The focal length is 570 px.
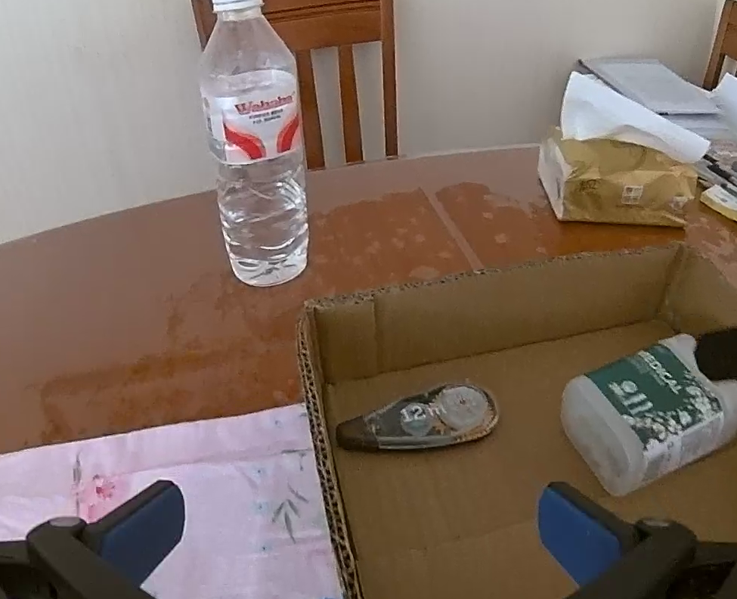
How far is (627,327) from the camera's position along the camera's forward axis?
35.4cm

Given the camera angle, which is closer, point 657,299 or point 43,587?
point 43,587

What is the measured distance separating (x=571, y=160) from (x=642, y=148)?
74 mm

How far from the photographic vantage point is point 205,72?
0.33 metres

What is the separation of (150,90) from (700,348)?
3.717 feet

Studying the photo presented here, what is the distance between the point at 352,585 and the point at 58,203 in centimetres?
122.8

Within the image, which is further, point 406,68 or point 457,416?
point 406,68

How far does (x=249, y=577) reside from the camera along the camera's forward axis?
24.4 centimetres

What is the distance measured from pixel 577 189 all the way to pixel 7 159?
3.774ft

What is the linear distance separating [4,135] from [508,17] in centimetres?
113.2

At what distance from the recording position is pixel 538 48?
3.901 feet

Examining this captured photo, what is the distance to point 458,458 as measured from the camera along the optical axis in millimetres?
281

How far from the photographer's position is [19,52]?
2.967 feet

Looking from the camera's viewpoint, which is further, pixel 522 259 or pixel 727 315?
pixel 522 259

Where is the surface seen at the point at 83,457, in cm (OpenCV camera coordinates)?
(-17.1, 9.2, 29.6)

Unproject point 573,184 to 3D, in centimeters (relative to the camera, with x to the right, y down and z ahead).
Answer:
(17.4, -10.1, 45.1)

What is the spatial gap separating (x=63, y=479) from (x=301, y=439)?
147 mm

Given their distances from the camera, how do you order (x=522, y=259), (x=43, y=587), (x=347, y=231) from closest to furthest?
(x=43, y=587) < (x=522, y=259) < (x=347, y=231)

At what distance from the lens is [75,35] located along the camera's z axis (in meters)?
0.93

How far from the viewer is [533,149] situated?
59.7 centimetres

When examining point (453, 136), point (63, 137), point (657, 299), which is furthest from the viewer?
point (453, 136)

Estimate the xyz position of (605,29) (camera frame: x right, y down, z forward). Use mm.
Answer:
(577, -676, 1187)

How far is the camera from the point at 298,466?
29.4 centimetres
